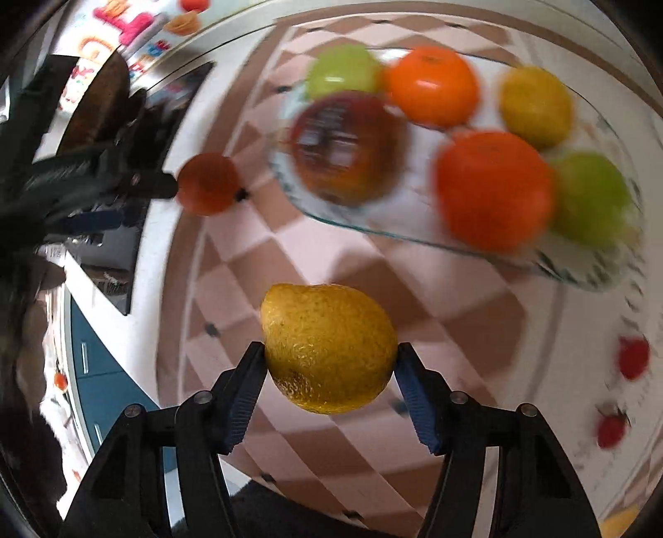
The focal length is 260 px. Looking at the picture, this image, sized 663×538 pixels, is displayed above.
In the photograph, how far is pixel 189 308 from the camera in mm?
214

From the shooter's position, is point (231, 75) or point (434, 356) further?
point (231, 75)

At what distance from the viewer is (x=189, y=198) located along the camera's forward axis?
0.164 m

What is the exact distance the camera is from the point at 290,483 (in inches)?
6.57

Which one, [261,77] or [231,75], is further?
[231,75]

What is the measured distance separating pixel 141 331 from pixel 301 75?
34.0cm

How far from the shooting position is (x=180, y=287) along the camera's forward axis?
220 millimetres

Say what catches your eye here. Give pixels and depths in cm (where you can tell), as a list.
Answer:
- dark red apple [346, 145]: 9.7 cm
- dish [580, 277]
- checked mat [290, 257]: 17.7 cm
- counter [572, 331]

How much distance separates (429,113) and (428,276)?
98 millimetres

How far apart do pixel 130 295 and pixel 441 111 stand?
1.235 ft

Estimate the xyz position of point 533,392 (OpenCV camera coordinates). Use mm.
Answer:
(131, 71, 113)

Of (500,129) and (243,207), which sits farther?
(243,207)

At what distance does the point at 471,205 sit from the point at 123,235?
0.406 m

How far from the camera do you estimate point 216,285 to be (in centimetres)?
20.1

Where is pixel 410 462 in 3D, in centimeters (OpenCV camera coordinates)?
(5.6, 12.5, 13.7)

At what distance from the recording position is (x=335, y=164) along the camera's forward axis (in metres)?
0.104

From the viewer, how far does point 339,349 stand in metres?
0.086

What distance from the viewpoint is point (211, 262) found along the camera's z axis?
0.674 feet
